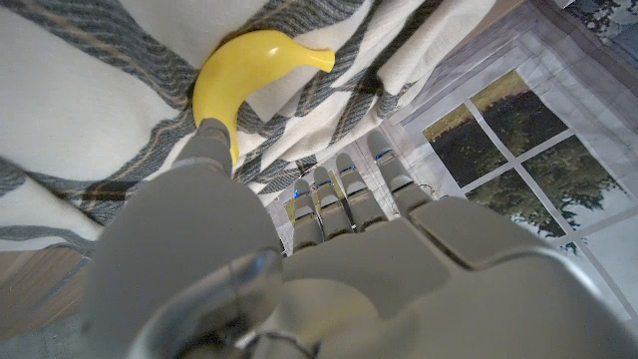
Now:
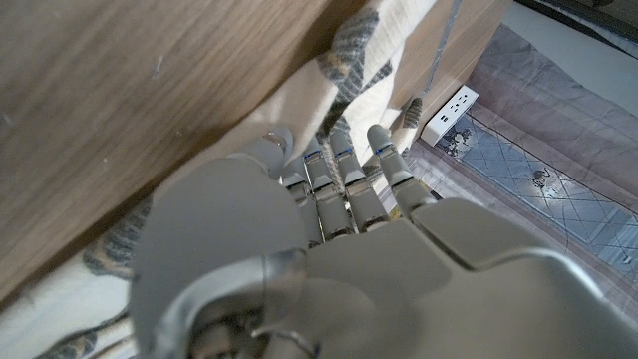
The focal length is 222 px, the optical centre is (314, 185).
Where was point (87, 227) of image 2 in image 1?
out of view
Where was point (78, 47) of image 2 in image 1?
out of view
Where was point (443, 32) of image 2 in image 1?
out of view
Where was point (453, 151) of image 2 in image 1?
[600, 22]
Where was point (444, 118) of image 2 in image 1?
out of view
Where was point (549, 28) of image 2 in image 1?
out of view
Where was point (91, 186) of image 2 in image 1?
out of view
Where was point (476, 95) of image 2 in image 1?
out of view
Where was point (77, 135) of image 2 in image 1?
out of view
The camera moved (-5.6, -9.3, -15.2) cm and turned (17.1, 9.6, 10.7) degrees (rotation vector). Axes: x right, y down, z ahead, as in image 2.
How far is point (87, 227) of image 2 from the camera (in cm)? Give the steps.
Match in image 1: out of view, so can't triangulate
Estimated depth ≈ 11.9 cm
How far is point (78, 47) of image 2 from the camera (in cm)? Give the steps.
Match in image 1: out of view, so can't triangulate
Estimated depth ≈ 7.4 cm
